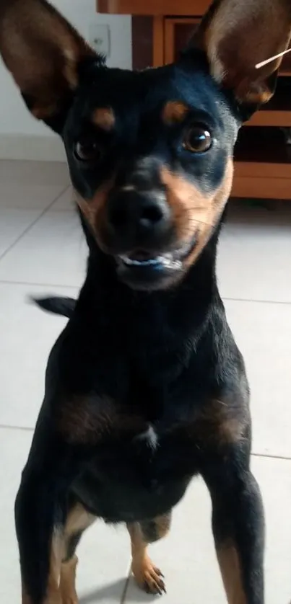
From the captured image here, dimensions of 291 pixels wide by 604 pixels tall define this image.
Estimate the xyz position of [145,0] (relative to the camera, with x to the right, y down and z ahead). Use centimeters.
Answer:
(0, -93, 226)

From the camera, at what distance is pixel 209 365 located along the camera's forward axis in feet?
2.99

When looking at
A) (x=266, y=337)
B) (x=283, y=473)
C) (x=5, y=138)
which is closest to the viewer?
(x=283, y=473)

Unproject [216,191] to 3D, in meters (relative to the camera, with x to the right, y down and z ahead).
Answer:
(0.09, -0.13, 0.90)

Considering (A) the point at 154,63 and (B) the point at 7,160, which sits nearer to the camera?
(A) the point at 154,63

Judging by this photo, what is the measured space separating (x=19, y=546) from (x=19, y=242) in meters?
1.59

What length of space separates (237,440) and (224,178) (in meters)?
0.32

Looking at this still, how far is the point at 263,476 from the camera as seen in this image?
1.41 m

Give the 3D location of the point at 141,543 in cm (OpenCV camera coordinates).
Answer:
(-1, 39, 120)

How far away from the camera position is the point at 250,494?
3.01ft

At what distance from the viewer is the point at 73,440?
885 mm

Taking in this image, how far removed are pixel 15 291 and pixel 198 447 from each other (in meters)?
1.25

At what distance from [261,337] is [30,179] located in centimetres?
150

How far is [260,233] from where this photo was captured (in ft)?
8.07

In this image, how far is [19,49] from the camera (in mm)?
958

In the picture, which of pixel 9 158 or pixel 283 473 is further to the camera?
pixel 9 158

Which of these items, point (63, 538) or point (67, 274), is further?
point (67, 274)

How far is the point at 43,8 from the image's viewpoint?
2.97 ft

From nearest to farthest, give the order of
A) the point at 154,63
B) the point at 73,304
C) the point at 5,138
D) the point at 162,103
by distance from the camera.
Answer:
the point at 162,103
the point at 73,304
the point at 154,63
the point at 5,138

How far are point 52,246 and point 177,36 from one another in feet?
2.66

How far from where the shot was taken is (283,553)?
4.15 feet

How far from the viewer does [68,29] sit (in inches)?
36.6

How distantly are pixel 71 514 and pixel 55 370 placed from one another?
0.24 m
